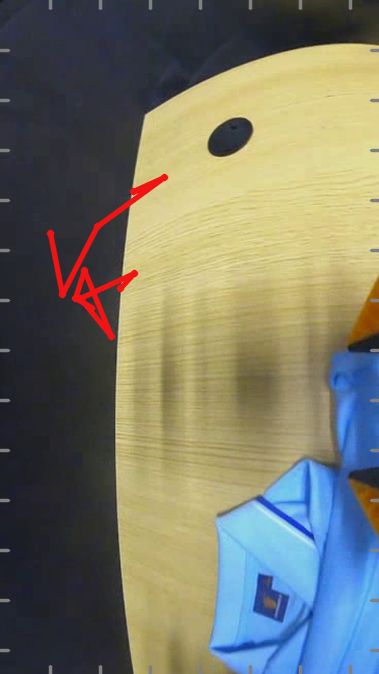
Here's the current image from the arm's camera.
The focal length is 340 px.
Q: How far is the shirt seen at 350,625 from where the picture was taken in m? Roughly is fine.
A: 0.13 metres
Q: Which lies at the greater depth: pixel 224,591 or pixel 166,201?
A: pixel 166,201
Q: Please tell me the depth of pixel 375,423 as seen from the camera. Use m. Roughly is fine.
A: 0.16 metres
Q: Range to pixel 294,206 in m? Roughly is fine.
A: 0.24 metres
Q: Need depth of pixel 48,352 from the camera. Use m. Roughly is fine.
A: 0.25 metres
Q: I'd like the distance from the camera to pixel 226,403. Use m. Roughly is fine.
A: 0.25 metres
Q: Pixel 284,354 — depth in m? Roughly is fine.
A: 0.22 metres
